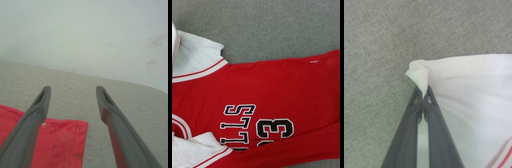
Seen from the camera, which is farther off, the spot at pixel (95, 71) or the white wall seen at (86, 34)? the spot at pixel (95, 71)
Work out how far the spot at pixel (124, 76) is from the camera's viewpoint. about 59.3 centimetres
Compute the depth of the spot at pixel (91, 69) in camera coordinates. about 58.0 centimetres
Estimate the distance from the camera to the spot at pixel (98, 48). about 52.5 centimetres
Determine whether the spot at pixel (163, 12) is positioned at a distance of less than 34 centimetres from the camera. True or false? false
